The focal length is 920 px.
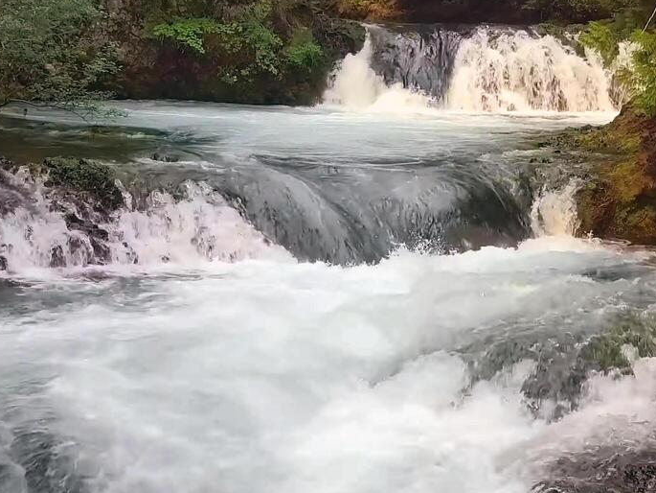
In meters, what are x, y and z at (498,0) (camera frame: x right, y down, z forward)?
(4.78, -6.87, 25.23)

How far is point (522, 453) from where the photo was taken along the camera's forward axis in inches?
232

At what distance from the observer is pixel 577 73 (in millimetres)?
19182

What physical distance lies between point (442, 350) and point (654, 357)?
153 cm

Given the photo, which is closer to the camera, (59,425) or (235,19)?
(59,425)

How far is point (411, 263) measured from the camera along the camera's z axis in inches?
396

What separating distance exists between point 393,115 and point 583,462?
13.3 metres

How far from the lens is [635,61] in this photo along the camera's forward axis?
30.7ft

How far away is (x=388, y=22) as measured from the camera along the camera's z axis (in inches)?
971

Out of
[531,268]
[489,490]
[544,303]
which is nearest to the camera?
[489,490]

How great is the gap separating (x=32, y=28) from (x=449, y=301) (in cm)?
564

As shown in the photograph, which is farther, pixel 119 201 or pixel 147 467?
pixel 119 201

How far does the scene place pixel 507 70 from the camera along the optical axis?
63.1ft

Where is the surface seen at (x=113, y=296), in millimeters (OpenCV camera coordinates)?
(-1949, 449, 8511)

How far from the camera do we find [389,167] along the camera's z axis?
11599mm

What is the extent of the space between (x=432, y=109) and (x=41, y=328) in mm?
13049

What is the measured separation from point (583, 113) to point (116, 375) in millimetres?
14470

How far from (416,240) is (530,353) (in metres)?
3.88

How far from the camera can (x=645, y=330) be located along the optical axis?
6.86m

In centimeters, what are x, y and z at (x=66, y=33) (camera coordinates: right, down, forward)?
(-305, -250, 1077)

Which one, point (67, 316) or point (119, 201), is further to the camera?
point (119, 201)

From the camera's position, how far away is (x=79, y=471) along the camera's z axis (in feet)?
18.0

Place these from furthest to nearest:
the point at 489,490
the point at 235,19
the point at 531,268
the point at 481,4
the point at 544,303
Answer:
the point at 481,4
the point at 235,19
the point at 531,268
the point at 544,303
the point at 489,490
